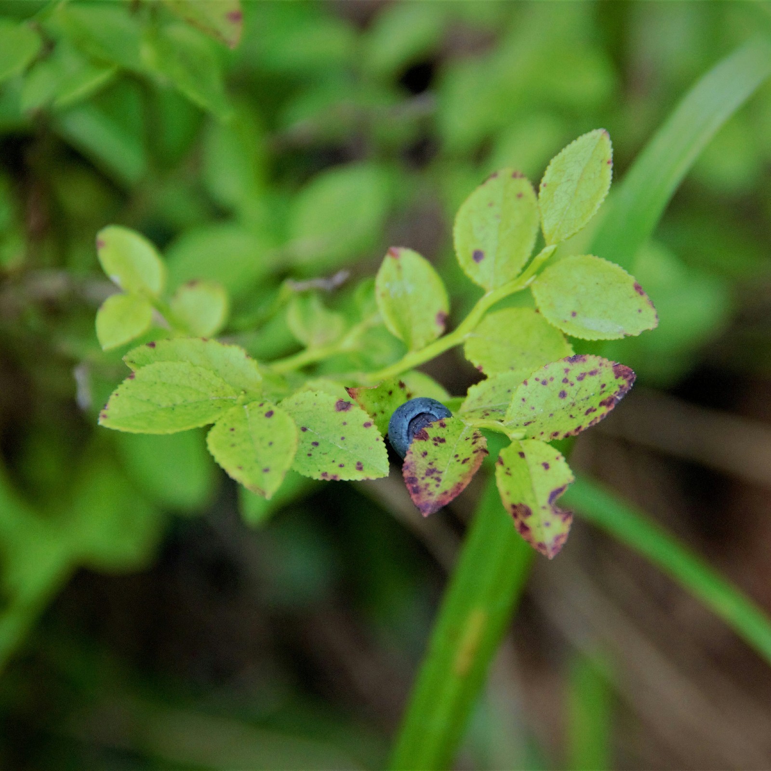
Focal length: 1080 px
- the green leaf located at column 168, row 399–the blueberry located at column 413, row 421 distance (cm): 3
